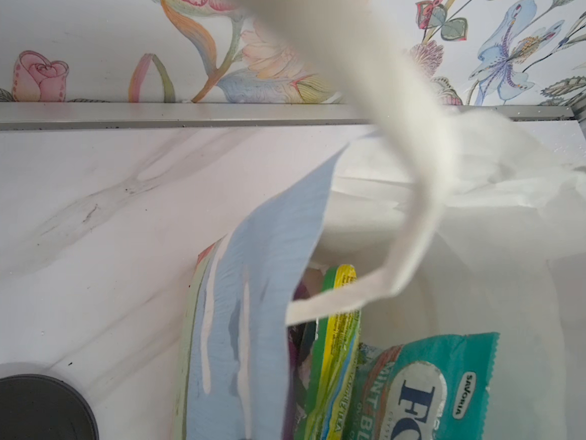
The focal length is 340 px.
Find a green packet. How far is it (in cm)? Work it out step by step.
Pixel: (321, 390)
Edge pixels: (297, 416), (344, 424)
Span in the image = √((344 - 297)² + (424 - 416)²) = 48 px
True span ≈ 2.7 cm
Distance = focal length × true span / span in the image = 340 × 2.7 / 48 = 19.1 cm
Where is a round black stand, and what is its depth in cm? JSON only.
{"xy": [25, 418], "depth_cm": 25.5}
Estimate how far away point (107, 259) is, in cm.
31.2
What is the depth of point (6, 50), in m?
0.295
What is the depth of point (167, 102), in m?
0.397
